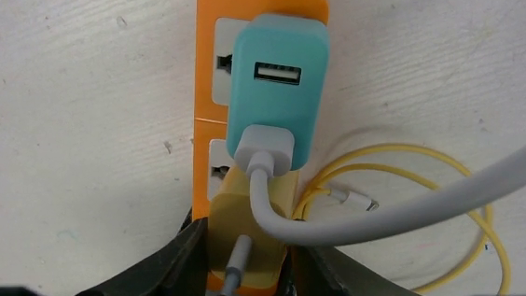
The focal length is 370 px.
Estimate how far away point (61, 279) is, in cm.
26.9
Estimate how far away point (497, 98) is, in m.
0.163
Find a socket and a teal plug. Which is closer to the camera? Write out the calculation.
Socket: pixel (204, 141), depth ~ 16.2 cm
Teal plug: pixel (279, 77), depth ~ 11.4 cm
Comparison: 11.4 < 16.2
Answer: teal plug
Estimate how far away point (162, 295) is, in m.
0.075
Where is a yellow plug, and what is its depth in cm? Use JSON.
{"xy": [228, 220], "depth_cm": 12.6}
